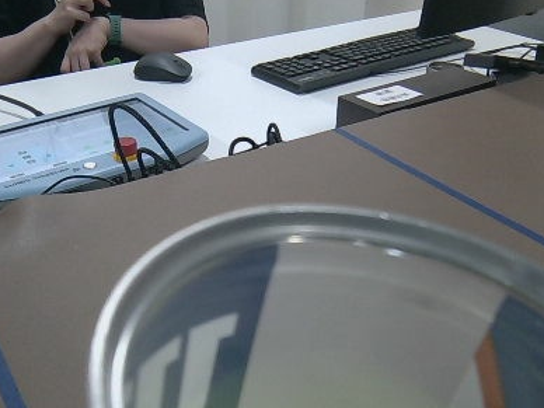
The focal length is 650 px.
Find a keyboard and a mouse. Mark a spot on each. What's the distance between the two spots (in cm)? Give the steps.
Keyboard: at (370, 56), depth ≈ 119.5 cm
Mouse: at (163, 69), depth ≈ 114.9 cm
Offset in the image plane ≈ 37.8 cm
Depth offset = 119.5 - 114.9 = 4.6 cm
Distance = √(offset in the image plane² + depth offset²) = √(37.8² + 4.6²) = 38.1 cm
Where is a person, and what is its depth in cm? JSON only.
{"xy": [89, 3], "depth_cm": 133.7}
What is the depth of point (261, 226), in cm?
16.7
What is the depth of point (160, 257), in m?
0.156
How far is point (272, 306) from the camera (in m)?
0.169
